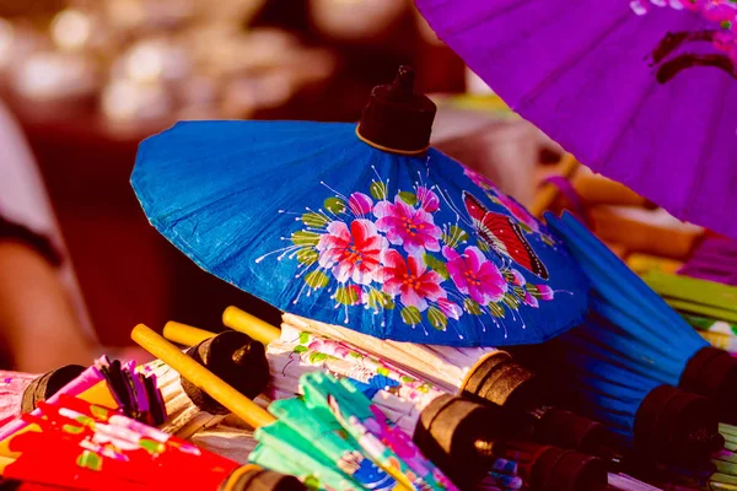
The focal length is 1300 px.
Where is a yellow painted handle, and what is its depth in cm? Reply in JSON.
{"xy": [202, 377], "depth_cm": 93.3}
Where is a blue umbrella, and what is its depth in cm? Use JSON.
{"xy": [360, 227], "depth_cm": 100.4}
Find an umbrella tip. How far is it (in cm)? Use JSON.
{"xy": [398, 117], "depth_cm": 105.2}
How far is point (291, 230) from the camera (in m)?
0.99
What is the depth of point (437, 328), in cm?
96.9
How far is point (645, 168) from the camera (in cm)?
110.9
